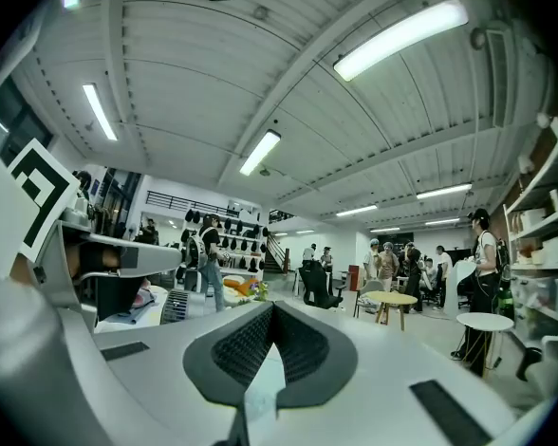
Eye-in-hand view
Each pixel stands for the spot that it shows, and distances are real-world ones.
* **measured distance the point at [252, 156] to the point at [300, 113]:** 91 centimeters
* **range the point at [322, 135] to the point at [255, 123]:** 101 centimeters
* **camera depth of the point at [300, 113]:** 167 centimeters
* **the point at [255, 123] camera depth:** 168 centimeters
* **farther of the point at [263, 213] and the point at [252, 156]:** the point at [263, 213]
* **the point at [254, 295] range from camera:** 62 centimeters
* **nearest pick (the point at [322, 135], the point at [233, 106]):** the point at [233, 106]
